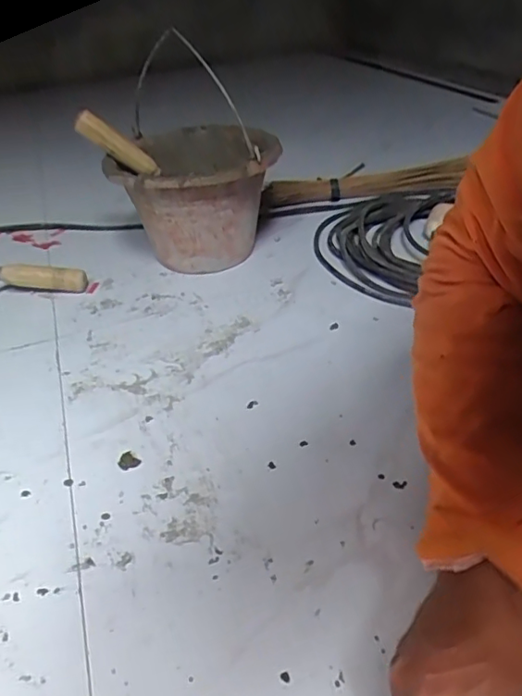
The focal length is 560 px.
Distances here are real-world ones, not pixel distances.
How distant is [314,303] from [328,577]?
1.363 ft

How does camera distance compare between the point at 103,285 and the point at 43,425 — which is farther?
the point at 103,285

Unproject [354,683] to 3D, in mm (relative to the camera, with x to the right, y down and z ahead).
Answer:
(63, 226, 377)

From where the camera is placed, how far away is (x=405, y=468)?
515mm

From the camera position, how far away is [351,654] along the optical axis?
389 mm

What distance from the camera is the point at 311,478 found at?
1.708 ft

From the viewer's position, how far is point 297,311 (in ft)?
2.49

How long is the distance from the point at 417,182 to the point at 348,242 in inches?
11.59

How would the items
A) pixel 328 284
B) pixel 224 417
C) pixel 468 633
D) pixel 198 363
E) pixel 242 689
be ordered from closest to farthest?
pixel 468 633 → pixel 242 689 → pixel 224 417 → pixel 198 363 → pixel 328 284

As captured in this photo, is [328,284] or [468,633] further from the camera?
[328,284]

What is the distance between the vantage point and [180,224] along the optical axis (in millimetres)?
797

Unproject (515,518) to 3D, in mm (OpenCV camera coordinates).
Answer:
(139, 93, 305)

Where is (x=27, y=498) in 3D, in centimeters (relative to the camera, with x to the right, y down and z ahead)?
(-22.1, 14.2, 52.9)

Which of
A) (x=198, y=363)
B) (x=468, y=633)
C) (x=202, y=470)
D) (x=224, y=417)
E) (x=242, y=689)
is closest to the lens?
(x=468, y=633)

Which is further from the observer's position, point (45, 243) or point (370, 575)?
point (45, 243)

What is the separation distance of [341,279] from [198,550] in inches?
18.84

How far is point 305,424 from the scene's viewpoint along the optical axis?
57.4 cm

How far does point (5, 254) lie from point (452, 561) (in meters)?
1.01

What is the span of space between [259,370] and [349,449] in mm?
154

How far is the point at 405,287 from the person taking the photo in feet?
2.55

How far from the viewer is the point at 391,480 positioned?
1.669ft

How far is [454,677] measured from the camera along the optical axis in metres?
0.27

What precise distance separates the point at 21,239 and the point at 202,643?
2.926 ft
